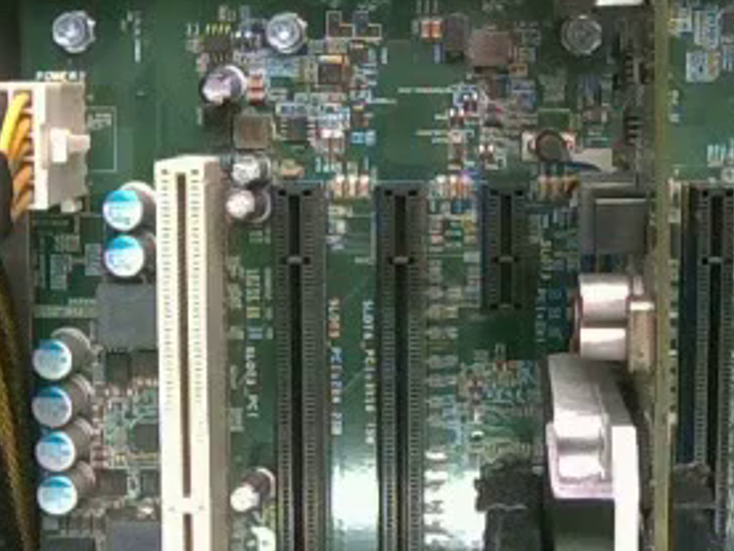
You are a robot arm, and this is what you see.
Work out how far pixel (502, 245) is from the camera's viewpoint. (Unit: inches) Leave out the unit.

8.0

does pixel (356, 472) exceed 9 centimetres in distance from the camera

yes

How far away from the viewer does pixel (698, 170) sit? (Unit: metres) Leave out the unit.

0.204

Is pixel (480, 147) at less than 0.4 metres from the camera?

yes

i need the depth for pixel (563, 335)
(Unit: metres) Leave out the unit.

0.213

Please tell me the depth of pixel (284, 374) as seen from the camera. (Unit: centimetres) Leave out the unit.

22.0

